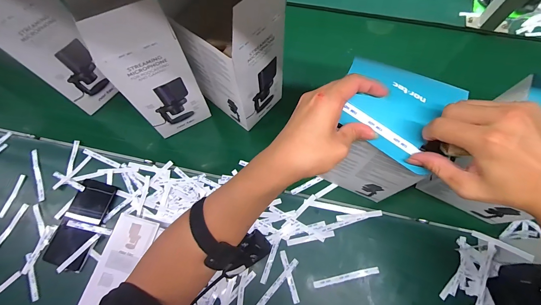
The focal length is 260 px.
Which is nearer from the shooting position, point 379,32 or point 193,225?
point 193,225

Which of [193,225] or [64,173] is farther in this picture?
[64,173]

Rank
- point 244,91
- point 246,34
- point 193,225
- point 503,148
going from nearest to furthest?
point 503,148, point 193,225, point 246,34, point 244,91

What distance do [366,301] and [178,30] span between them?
54.5 centimetres

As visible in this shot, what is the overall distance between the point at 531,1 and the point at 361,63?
67.5 centimetres

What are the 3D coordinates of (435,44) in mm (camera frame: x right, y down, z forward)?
(431, -283, 680)

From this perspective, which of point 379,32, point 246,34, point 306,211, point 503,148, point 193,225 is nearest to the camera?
point 503,148

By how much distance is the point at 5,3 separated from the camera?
0.38 meters

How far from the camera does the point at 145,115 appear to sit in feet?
1.59

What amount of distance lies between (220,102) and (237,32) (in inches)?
9.35

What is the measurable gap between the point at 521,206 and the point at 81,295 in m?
0.64

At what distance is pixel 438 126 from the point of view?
9.88 inches

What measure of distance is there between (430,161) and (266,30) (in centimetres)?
27.9

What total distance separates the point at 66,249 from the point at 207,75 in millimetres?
415

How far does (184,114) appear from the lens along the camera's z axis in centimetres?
54.3

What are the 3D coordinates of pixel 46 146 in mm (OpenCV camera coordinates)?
(-492, -14, 572)

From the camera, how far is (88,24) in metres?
0.31

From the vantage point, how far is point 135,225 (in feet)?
1.55

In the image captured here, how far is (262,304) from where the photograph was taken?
1.476ft

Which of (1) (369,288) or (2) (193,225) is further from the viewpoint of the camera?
(1) (369,288)

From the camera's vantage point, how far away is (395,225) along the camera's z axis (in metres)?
0.49

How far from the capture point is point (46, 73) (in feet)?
1.61

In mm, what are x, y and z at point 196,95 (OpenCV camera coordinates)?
(-145, -112, 512)
